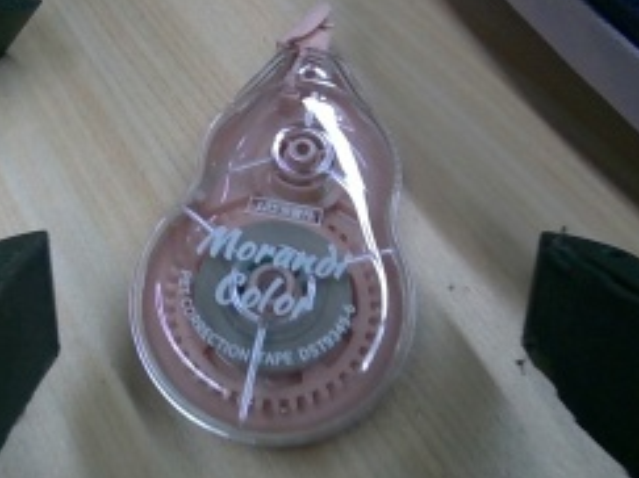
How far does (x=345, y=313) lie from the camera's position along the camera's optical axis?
4.31 inches

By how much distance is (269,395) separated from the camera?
10.2 centimetres

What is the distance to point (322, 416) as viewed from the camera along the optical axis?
104 mm

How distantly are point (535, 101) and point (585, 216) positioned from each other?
0.03 meters

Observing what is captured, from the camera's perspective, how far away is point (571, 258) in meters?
0.09

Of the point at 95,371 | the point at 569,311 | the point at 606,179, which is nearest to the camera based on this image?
the point at 569,311

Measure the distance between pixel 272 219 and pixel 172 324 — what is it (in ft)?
0.09

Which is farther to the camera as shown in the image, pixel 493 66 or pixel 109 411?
pixel 493 66

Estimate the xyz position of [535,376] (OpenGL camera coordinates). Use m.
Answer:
(0.041, -0.027, -0.119)

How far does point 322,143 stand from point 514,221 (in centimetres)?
4.6

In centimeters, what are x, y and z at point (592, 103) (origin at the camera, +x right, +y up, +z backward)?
(6.4, 3.3, -14.5)

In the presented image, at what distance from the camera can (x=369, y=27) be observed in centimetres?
14.8

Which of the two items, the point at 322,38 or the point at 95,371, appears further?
the point at 322,38

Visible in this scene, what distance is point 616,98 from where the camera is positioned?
0.375 feet

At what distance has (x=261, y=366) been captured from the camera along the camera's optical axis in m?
0.10

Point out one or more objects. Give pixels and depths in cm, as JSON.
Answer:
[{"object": "pink correction tape roller", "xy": [277, 287], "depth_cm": 10.7}]

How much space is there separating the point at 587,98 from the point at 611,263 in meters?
0.08

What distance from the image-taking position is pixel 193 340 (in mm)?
103
